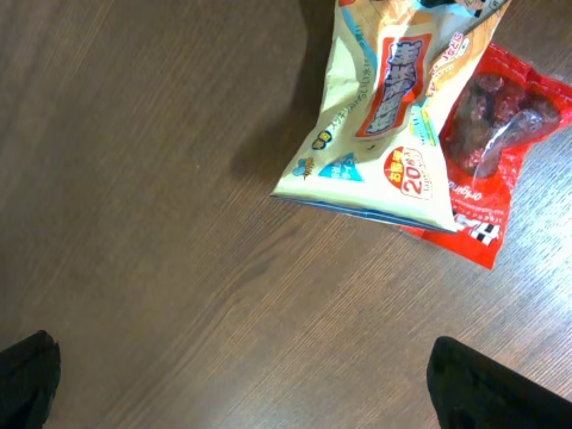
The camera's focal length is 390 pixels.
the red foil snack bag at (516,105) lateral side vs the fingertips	right
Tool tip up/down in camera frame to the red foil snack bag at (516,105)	up
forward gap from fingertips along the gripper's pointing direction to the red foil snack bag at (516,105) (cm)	21.9
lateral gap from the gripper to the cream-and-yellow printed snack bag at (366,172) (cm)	8.6 to the right
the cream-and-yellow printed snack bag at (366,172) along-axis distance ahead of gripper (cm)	18.9
